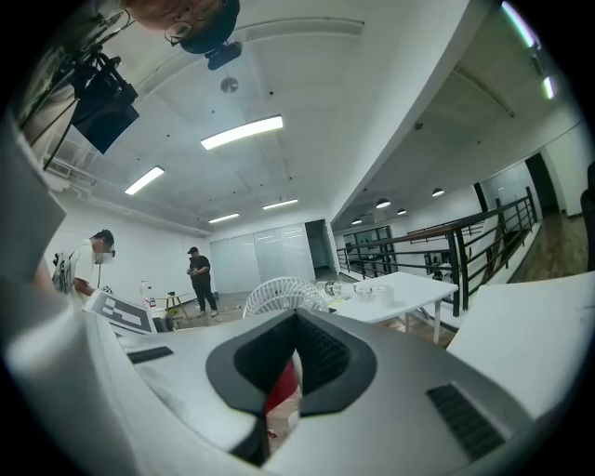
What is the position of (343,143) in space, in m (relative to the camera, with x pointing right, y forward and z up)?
(0.964, 2.498, 1.891)

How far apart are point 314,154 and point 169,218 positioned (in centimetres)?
481.2

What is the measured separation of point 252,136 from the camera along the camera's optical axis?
2430 mm

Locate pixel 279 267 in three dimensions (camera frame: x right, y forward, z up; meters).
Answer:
(-0.645, 5.137, -1.190)

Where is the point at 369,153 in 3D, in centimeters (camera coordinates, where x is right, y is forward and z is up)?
(110.5, 180.5, 123.9)

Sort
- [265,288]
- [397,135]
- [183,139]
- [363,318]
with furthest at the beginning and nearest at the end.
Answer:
[183,139], [397,135], [363,318], [265,288]

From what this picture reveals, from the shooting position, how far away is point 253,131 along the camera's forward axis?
5.111 ft

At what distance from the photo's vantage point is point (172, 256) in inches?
145.27

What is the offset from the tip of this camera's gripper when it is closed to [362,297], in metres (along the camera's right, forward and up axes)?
(0.338, 0.531, -0.259)

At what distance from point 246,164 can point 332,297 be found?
11.871 feet

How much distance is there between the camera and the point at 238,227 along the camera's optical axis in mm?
5371

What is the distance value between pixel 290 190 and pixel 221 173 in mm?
2466

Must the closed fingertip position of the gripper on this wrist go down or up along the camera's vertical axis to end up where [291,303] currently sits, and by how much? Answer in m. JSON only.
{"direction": "down", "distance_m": 0.048}

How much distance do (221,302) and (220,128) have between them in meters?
4.497

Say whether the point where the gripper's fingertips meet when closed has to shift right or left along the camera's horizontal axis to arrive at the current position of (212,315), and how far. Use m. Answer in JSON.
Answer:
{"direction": "left", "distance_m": 1.894}

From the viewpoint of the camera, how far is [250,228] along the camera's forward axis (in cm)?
534.9

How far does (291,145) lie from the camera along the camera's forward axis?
2.929 metres

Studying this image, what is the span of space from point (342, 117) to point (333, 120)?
31.2cm

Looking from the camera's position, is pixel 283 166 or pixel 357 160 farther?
pixel 283 166

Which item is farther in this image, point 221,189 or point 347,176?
point 221,189

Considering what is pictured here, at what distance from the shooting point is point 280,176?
4153 mm

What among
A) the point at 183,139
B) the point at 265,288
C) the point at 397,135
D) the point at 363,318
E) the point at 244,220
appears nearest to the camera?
the point at 265,288

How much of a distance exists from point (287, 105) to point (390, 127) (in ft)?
5.658

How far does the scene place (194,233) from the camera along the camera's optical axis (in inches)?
193.16

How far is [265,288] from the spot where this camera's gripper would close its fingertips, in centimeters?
11.5

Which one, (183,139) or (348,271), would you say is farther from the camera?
(348,271)

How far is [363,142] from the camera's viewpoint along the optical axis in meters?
1.840
